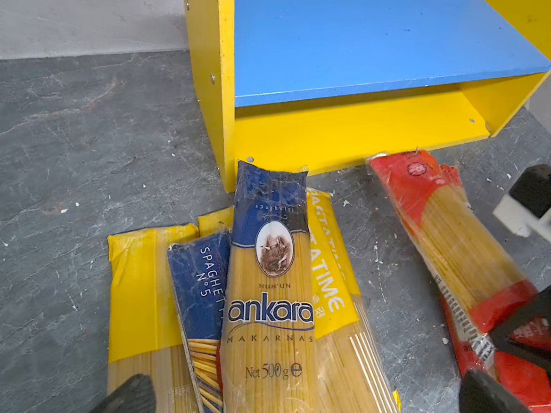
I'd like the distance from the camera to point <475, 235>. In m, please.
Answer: About 0.294 m
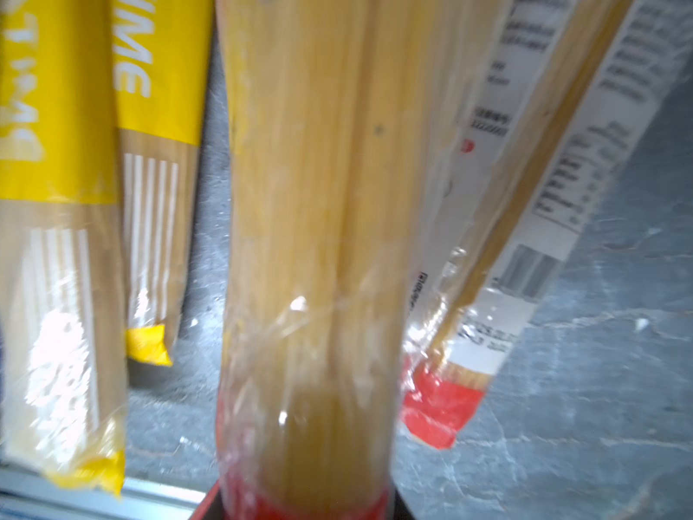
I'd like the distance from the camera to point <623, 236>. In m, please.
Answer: About 0.166 m
